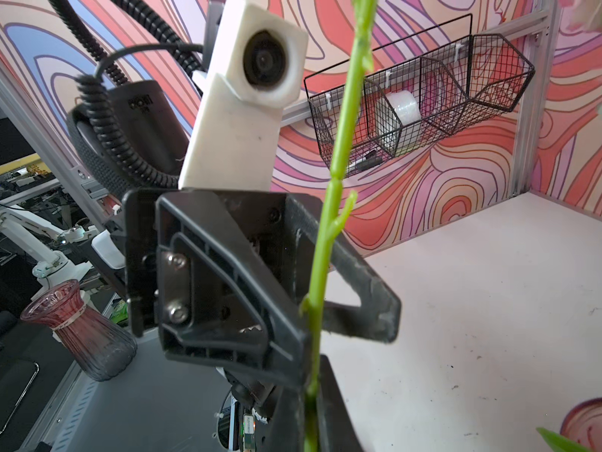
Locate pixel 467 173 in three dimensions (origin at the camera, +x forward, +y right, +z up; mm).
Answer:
(683, 458, 135)

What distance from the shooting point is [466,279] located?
1.702 ft

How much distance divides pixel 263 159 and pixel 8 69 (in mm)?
590

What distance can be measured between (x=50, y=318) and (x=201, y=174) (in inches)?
25.06

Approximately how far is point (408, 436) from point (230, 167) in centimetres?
41.9

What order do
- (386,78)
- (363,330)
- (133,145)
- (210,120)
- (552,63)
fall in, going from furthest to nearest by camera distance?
(552,63)
(386,78)
(133,145)
(210,120)
(363,330)

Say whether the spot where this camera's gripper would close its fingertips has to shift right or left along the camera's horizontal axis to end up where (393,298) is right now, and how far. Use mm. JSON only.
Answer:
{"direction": "right", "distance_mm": 30}

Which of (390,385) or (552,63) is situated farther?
(552,63)

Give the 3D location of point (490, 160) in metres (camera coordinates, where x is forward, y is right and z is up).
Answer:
(0.676, 0.516, 0.168)

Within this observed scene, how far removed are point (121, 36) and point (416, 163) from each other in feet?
2.15

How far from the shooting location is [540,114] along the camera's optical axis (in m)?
0.61

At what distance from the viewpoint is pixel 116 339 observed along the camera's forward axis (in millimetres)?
597

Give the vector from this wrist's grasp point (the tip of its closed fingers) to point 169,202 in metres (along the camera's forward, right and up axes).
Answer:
(0.001, -0.050, 0.059)

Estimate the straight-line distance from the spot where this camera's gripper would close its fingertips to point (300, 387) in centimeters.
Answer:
2.3

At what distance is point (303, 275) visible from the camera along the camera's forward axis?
13.5 cm

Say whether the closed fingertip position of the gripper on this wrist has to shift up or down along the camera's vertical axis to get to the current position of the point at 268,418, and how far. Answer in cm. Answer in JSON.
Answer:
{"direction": "down", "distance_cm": 24.4}

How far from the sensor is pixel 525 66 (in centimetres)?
57.6

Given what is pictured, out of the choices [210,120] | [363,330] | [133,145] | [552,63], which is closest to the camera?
[363,330]

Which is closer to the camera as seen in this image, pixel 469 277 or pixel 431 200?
pixel 469 277

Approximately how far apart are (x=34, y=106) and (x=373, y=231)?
2.482 feet

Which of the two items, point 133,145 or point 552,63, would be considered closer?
point 133,145

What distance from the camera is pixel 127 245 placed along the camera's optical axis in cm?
11.4

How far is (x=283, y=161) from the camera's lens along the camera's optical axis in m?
0.59

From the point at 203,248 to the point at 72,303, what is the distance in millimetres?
653

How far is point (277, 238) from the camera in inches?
5.60

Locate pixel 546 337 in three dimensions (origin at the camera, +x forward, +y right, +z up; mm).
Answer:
(391, 390, -165)

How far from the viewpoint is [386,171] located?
641 mm
